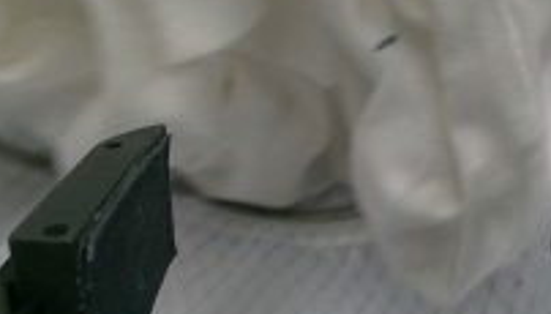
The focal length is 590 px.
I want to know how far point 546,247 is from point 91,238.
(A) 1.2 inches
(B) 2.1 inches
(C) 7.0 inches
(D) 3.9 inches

(C)

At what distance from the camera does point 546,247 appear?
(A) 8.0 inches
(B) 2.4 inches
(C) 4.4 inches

(A)

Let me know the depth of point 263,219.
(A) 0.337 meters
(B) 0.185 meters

(B)

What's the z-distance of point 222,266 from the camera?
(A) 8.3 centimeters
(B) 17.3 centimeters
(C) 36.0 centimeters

(B)

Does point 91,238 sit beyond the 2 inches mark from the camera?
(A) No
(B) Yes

(B)

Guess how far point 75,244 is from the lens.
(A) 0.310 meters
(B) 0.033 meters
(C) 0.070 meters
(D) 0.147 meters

(C)

